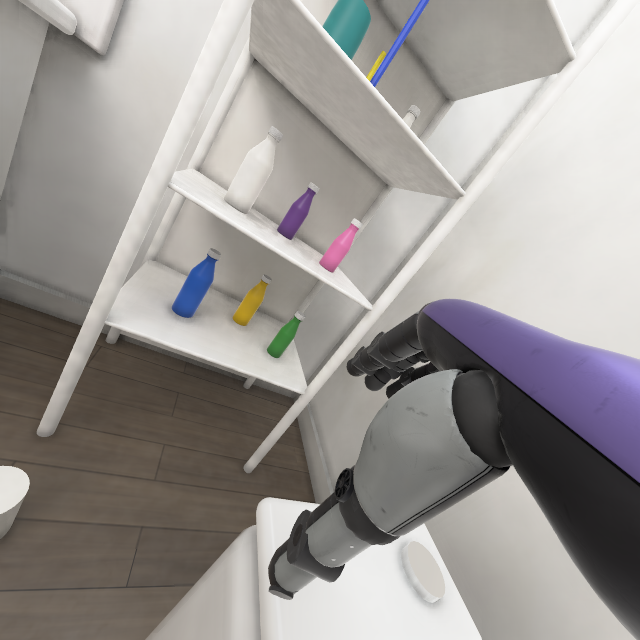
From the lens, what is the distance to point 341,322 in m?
1.41

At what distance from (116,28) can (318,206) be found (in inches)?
28.36

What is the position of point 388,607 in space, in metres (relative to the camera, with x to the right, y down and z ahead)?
(0.088, 0.369, 0.356)

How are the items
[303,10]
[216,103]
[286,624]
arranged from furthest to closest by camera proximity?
[216,103] > [303,10] > [286,624]

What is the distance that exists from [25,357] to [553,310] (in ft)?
5.06

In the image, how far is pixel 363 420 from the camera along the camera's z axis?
109.0 centimetres

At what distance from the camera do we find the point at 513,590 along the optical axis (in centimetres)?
56.7

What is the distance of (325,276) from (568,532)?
695mm

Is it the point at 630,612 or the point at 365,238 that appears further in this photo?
the point at 365,238

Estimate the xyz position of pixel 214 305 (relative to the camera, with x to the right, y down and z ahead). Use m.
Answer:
(-0.381, -0.052, 1.002)

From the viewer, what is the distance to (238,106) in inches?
33.33

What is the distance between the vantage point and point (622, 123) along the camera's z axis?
784 millimetres

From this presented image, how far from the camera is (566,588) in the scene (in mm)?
514

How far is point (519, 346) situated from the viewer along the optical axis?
0.11m

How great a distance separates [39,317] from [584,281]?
1711 mm

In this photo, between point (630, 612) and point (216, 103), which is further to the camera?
point (216, 103)

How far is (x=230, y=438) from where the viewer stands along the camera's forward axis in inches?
42.62

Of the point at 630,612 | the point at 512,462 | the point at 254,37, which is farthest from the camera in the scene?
the point at 254,37

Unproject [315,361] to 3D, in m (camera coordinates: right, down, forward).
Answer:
(-0.024, 0.224, 1.497)

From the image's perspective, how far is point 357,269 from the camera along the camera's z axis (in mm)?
1286

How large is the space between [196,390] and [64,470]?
49.5cm

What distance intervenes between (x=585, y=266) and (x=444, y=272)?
42.1 cm
